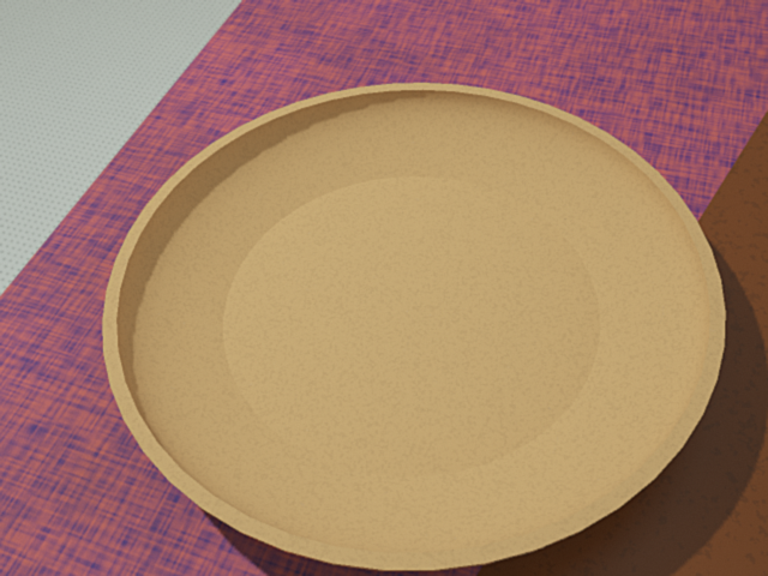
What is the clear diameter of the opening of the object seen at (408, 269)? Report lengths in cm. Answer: 18.0
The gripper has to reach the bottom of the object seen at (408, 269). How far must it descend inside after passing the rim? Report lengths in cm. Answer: 1.8
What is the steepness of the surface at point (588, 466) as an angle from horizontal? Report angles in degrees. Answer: 26
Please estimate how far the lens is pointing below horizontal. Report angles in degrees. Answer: 51
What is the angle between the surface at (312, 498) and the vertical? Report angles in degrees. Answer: 68
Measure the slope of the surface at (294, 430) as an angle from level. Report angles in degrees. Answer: 0
